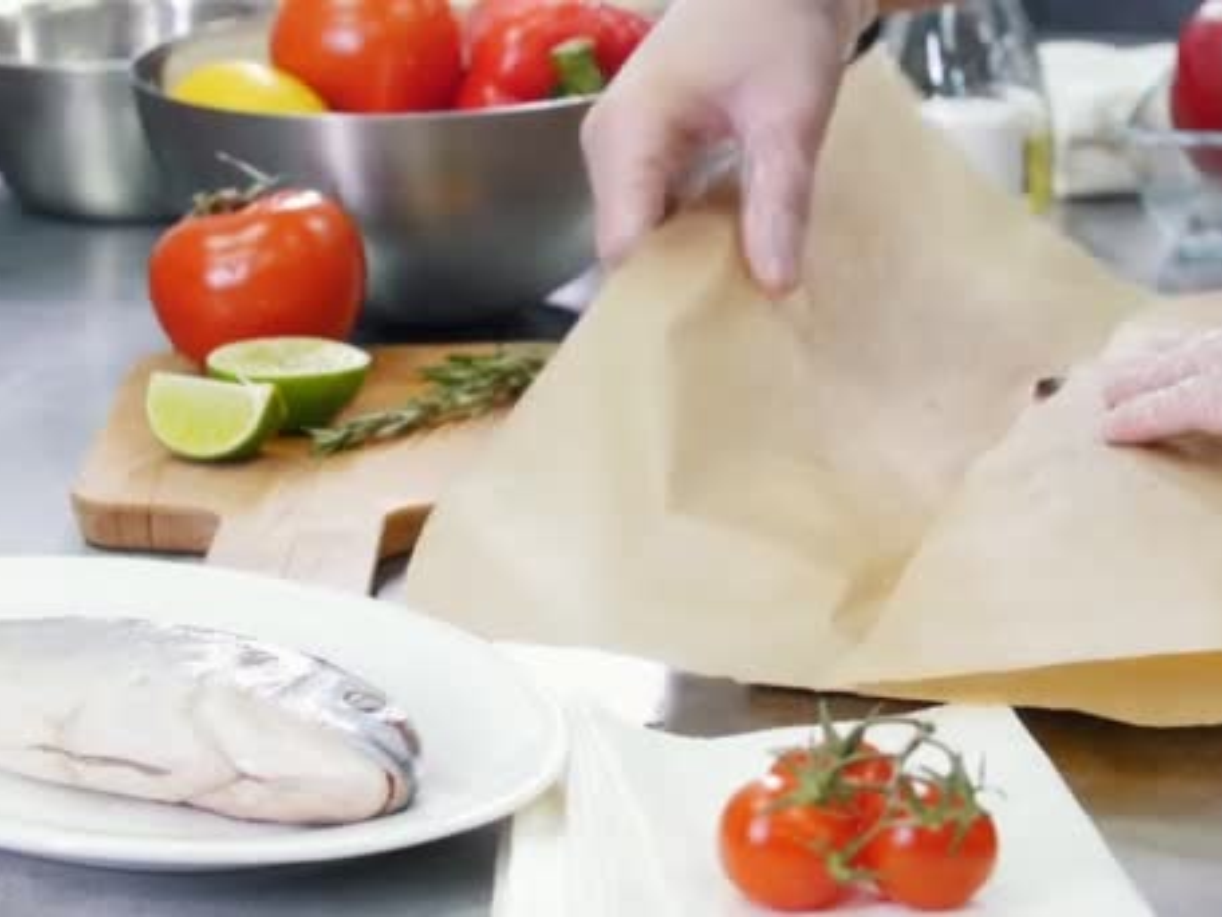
Between the metal mixing bowl seen at [397, 183] and the brown parchment paper seen at [899, 467], what's the distance, in m? Answer in a sentence. -> My estimate is 0.28 m.
Quick check: how far is the red tomato seen at [258, 274] from the rosemary sprig seen at [440, 400], in m? Tell me briefly. -> Roughly 0.10 m in a straight line.
how long is the thing, the red tomato seen at [258, 274]
(Unit: m) Tell me briefly. -> Approximately 0.09 m.
